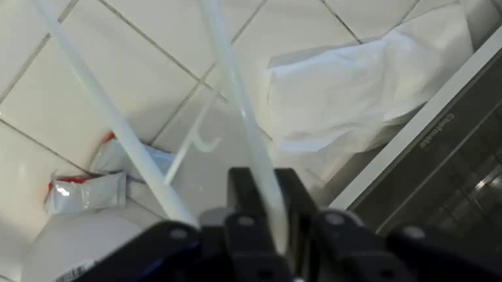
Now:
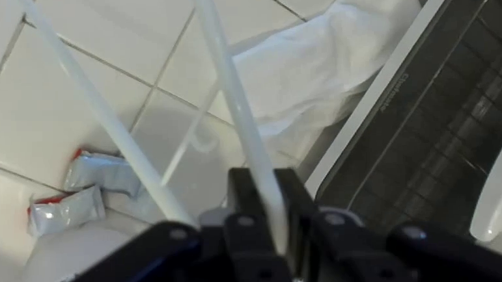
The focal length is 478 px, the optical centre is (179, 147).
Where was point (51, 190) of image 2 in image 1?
[75, 169]
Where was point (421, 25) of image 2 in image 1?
[472, 71]
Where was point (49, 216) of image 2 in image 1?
[65, 194]
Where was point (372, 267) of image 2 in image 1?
on the gripper
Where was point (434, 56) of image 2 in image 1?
[482, 101]
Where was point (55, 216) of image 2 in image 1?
[74, 197]
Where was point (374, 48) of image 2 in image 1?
[419, 83]
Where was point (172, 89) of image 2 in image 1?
[218, 87]
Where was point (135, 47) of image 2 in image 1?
[191, 37]
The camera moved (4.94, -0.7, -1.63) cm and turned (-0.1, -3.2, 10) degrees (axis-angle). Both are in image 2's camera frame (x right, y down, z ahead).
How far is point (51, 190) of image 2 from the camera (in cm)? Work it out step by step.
Same point in image 1: (75, 169)
Lens distortion: small
With the camera's turn undone = (75, 169) rotated by (0.1, 3.2, -10) degrees = (108, 183)
Shift in x = 108 − 51 = 57 px
Pixels from centre = 108 − 179 = -71 px
Depth = (focal length × move right − pixels from centre × move ahead) ÷ shift = (478 × 4.94 − (-71) × (-1.63)) ÷ 57 = (2361.32 − 115.73) ÷ 57 = 2245.59 ÷ 57 = 39.4 cm
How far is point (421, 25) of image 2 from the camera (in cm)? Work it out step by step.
Same point in image 1: (472, 71)
Lens distortion: small
With the camera's turn undone = (472, 71) rotated by (0.1, 3.2, -10) degrees = (491, 13)
Shift in x = 491 − 421 = 70 px
Pixels from centre = 491 − 179 = 312 px
Depth = (focal length × move right − pixels from centre × move ahead) ÷ shift = (478 × 4.94 − 312 × (-1.63)) ÷ 70 = (2361.32 − (-508.56)) ÷ 70 = 2869.88 ÷ 70 = 41.0 cm
